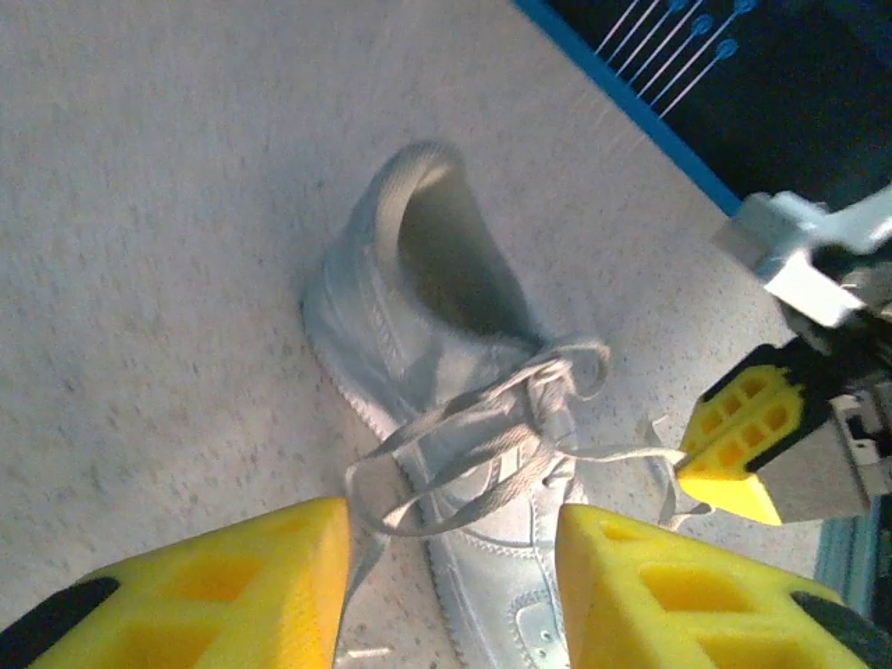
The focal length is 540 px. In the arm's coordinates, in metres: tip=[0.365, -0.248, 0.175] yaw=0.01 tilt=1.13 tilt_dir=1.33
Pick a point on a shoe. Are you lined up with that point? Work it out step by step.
Shoe: pixel (423, 331)
Where the gripper would land if it went straight down: (268, 624)
Offset right in the picture ~ 0.026 m
Offset up in the picture ~ 0.097 m
Picture right, in the arm's axes = (cos(yaw), sin(yaw)) = (cos(0.01), sin(0.01)) = (1.000, 0.010)
Picture up, in the arm's axes = (-sin(yaw), cos(yaw)) = (-0.010, 1.000)
Move = offset right * picture right + offset up * picture up = 0.026 * (1.000, 0.010) + 0.097 * (-0.010, 1.000) = (0.025, 0.097) m
Target = tip + move = (0.365, -0.248) + (0.025, 0.097) = (0.390, -0.151) m
Length of the move = sqrt(0.025**2 + 0.097**2) = 0.100 m
Lined up (within 0.02 m)? 0.100 >= 0.02, so no
